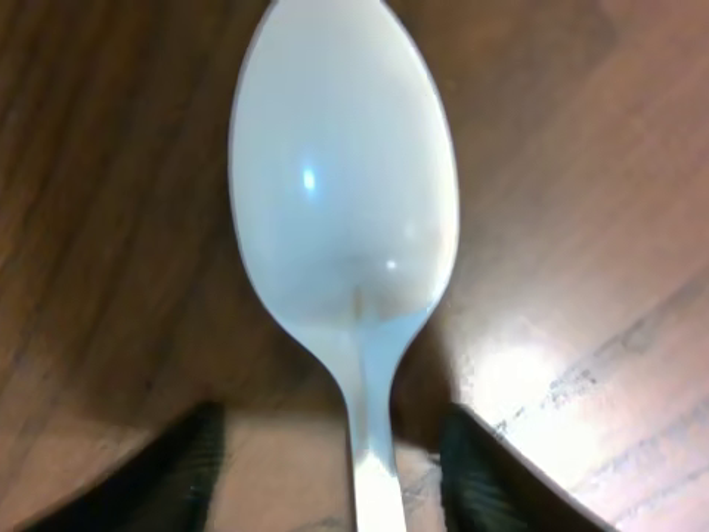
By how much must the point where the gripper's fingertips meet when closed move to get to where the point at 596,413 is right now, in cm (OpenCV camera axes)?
(5.3, -0.6, 0.1)

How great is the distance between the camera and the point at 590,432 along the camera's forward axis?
97 mm

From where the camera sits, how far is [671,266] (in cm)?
8.7

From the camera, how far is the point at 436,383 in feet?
0.305

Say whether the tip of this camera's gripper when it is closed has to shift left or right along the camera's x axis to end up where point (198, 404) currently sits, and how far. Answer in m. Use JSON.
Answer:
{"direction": "left", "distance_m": 0.025}

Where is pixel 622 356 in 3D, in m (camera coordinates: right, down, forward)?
(0.050, 0.017, 0.092)

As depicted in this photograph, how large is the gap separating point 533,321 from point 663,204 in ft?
0.095

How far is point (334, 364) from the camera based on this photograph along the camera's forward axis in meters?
0.086

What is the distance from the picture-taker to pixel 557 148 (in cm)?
8.0

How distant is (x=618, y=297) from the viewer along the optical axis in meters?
0.088

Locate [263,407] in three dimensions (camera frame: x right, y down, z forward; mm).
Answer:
(-18, 28, 94)

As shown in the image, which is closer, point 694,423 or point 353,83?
point 353,83

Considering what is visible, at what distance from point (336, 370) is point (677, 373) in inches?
2.55

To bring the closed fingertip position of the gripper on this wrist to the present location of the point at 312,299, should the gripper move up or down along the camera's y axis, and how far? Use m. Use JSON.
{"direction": "up", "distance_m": 0.029}

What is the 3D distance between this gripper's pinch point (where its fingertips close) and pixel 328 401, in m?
0.008

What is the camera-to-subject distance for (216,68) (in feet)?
0.244

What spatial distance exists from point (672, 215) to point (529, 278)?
26mm

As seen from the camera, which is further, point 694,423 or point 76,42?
point 694,423

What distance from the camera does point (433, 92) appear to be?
7.5cm

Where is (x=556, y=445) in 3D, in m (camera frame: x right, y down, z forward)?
(0.040, 0.036, 0.098)

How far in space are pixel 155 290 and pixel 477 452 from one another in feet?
0.200

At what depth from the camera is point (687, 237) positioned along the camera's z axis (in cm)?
8.5

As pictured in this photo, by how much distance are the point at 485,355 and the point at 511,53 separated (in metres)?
0.052

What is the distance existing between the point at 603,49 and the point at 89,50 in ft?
0.263
